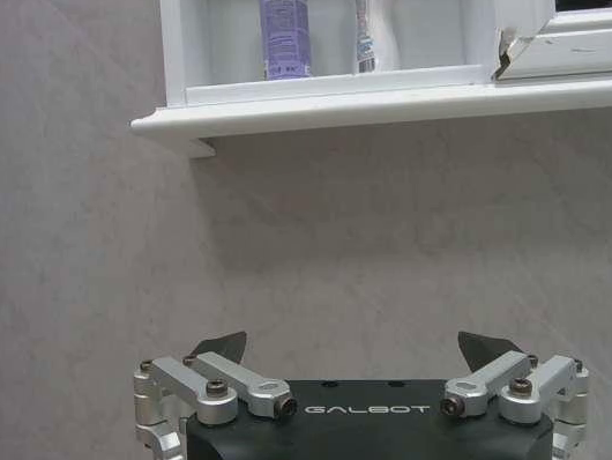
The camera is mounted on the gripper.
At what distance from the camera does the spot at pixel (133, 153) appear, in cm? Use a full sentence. Relative to the camera, the spot at pixel (133, 153) sits at a depth of 50.9 cm.
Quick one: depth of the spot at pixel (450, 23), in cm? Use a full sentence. The spot at pixel (450, 23) lies at roughly 47.0 cm from the camera.
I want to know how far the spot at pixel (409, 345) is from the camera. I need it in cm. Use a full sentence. Seen from the camera, the spot at pixel (409, 345) lies at a depth of 48.0 cm.
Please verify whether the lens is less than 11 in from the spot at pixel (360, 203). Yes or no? no
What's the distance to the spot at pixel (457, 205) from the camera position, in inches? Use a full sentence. The distance between the lens and the spot at pixel (457, 205) is 18.7 in.
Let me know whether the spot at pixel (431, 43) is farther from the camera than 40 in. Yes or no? no
